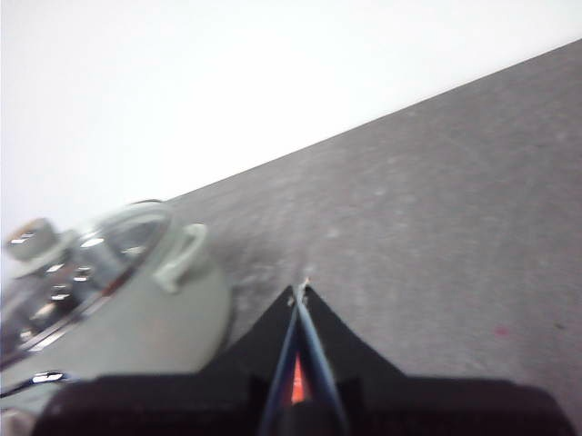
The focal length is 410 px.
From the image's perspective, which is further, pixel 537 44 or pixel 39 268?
pixel 537 44

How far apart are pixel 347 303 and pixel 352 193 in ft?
0.704

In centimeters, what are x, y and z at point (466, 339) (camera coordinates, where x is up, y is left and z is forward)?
(-9.1, -12.4, 30.5)

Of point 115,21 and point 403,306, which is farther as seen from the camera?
point 115,21

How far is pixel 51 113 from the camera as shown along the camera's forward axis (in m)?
0.889

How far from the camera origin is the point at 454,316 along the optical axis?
1.068 ft

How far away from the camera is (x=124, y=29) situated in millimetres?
764

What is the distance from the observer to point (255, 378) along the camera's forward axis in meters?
0.064

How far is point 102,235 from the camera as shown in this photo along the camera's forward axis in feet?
1.650

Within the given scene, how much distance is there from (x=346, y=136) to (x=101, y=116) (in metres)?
0.525

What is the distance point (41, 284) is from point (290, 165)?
18.75 inches

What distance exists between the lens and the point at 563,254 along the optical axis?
0.326 meters

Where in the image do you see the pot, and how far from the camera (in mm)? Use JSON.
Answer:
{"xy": [137, 318], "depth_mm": 337}

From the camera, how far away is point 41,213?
1063 millimetres

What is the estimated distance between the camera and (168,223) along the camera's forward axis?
39.5 cm

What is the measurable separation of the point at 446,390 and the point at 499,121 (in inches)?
22.30

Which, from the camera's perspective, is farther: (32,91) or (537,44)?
(32,91)

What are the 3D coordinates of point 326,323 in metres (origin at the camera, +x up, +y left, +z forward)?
(-0.027, -0.007, 0.101)
